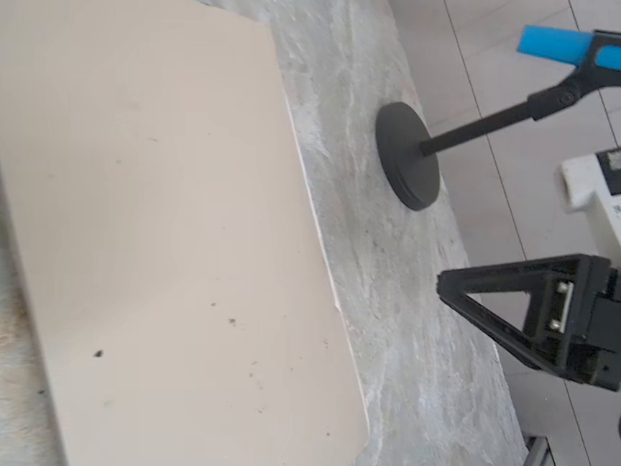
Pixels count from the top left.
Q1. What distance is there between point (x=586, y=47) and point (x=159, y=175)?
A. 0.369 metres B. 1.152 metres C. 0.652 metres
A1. A

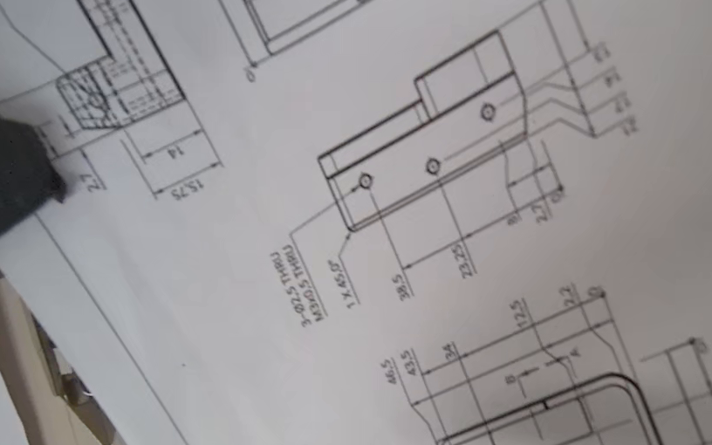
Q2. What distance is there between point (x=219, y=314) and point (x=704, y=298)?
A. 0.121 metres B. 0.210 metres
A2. A

